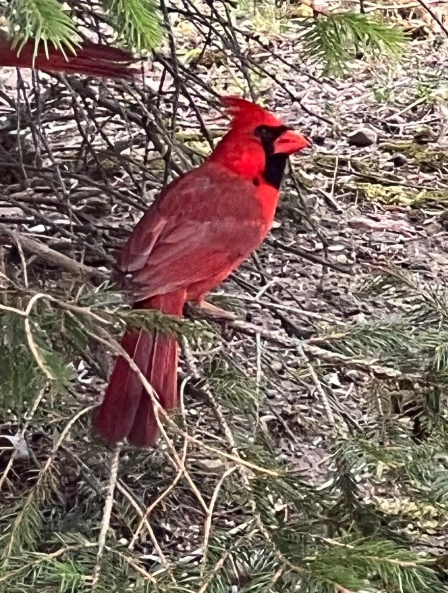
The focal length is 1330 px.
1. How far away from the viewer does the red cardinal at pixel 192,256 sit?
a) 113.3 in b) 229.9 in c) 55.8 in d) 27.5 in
d
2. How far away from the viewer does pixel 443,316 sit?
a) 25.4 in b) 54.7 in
a
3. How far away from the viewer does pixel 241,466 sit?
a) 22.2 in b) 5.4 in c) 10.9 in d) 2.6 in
a
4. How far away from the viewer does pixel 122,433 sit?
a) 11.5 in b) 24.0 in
b
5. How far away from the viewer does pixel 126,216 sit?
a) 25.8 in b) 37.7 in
b
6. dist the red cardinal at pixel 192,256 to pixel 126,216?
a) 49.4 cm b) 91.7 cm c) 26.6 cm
c
